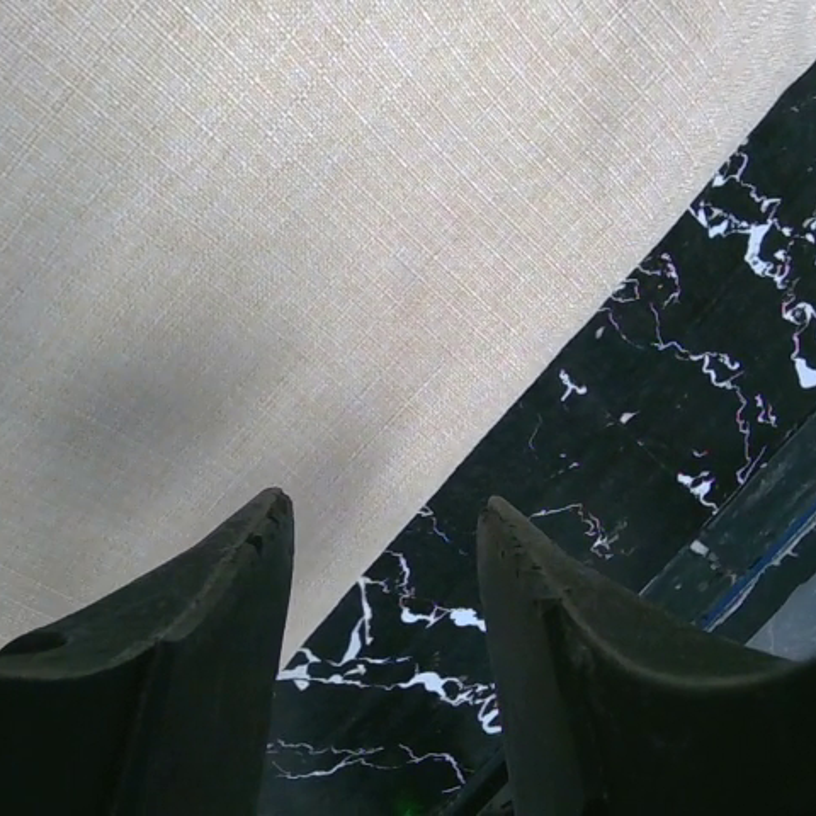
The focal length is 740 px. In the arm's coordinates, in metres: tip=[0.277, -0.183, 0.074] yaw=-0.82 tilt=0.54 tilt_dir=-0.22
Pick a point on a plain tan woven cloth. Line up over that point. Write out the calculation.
Plain tan woven cloth: at (138, 259)
Going straight down, the gripper lands at: (284, 372)
Gap right in the image ≈ -0.030 m
Gap up in the image ≈ 0.036 m
Image right, in the arm's axes = (cos(yaw), sin(yaw)) = (cos(-0.82), sin(-0.82)) = (0.682, -0.731)
Image up, in the arm's axes = (-sin(yaw), cos(yaw)) = (0.731, 0.682)
Move = gap right · image right + gap up · image up = -0.030 · (0.682, -0.731) + 0.036 · (0.731, 0.682) = (0.006, 0.046) m
New position = tip + move = (0.277, -0.183) + (0.006, 0.046) = (0.283, -0.137) m
Length of the move = √(0.006² + 0.046²) = 0.046 m
Already lined up (within 0.02 m)? 0.046 ≥ 0.02, so no
